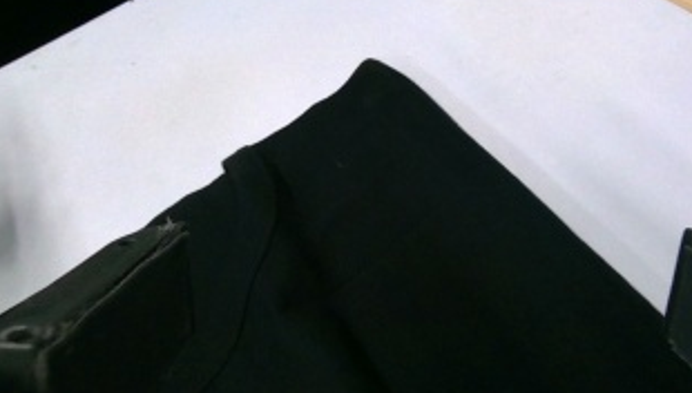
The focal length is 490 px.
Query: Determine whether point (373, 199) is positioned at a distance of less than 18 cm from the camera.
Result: No.
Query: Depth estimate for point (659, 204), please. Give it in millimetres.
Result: Maybe 199 mm.
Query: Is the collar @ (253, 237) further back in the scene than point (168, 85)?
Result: No.
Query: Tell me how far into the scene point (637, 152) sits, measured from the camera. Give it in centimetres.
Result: Depth: 21.4 cm.
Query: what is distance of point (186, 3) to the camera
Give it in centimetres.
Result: Estimated at 37.2 cm.
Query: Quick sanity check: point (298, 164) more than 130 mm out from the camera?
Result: Yes.
